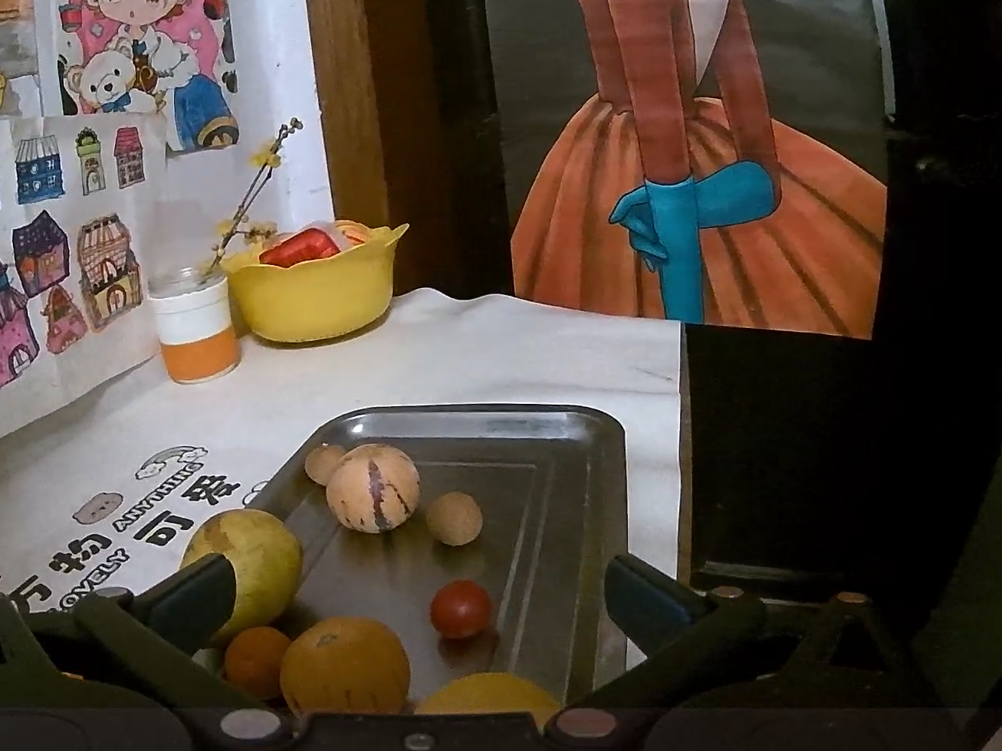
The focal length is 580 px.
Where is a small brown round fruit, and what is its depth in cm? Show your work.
Pixel: (453, 516)
Opposite edges: (431, 531), (479, 507)
Span in pixels = √((479 − 431)² + (531 − 507)²) = 54 px
Physical span ≈ 2.7 cm
Distance = focal length × physical span / span in pixels = 580 × 2.7 / 54 = 29.0 cm
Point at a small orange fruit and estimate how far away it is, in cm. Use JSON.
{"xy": [253, 655], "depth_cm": 19.8}
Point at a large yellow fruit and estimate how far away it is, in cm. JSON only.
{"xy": [266, 555], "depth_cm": 22.6}
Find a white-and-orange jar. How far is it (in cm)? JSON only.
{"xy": [189, 302], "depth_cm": 49.6}
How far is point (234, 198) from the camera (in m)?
0.621
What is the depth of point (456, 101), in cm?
77.3
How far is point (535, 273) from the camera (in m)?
0.860
